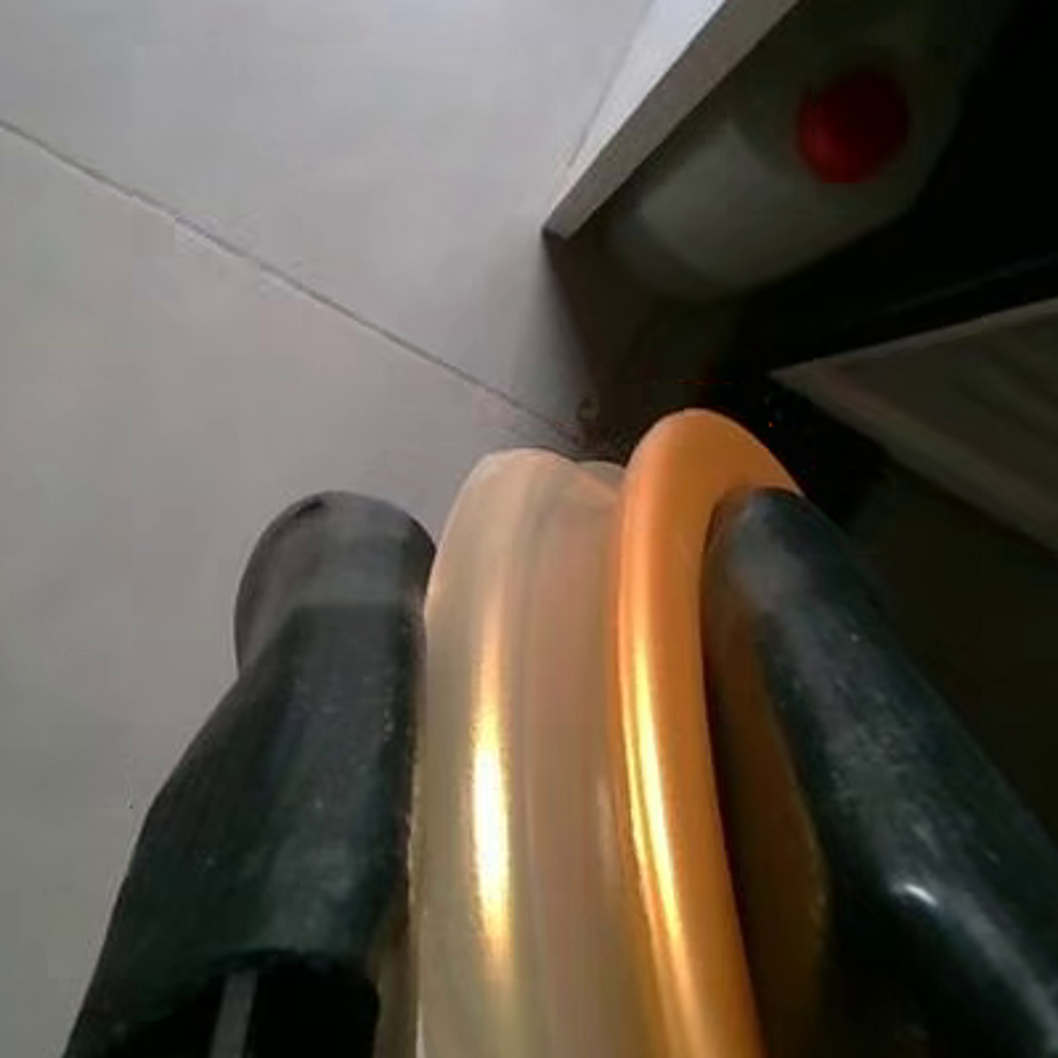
Suppose the orange lid at [674, 778] and the red cap at [804, 141] traded spots. Would the orange lid at [674, 778] then be farther from the camera than the red cap at [804, 141]? yes
Scanning the photo from its left edge to its right, does the centre come after or before the red cap at [804, 141]? before
To set a cup down right next to the red cap at [804, 141], which side of the image should it go on, left or right? right
